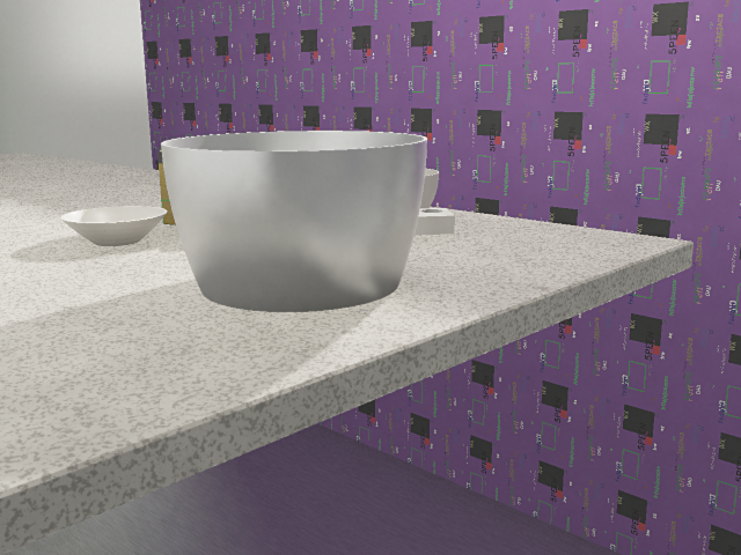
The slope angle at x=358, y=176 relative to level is 86°.
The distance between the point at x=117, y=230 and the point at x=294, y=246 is 0.331 m.
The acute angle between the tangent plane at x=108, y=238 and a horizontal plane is 41°.
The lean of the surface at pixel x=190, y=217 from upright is 10°.
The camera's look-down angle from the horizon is 14°.
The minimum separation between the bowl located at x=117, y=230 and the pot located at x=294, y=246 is 0.140 m.
